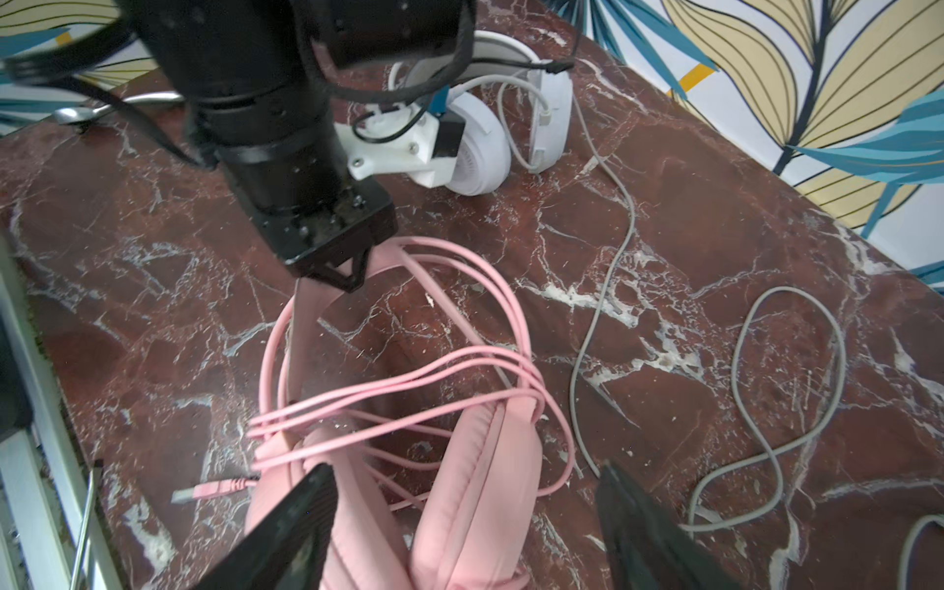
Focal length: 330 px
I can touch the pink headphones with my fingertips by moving 0 in right, 3 in down and 1 in forward.
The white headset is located 10 in from the end effector's fingertips.
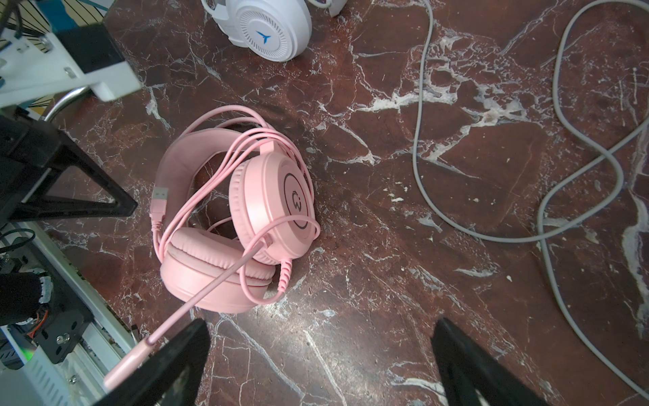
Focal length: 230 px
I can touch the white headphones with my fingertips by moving 2 in left, 5 in up and 10 in forward.
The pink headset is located 5 in from the end effector's fingertips.
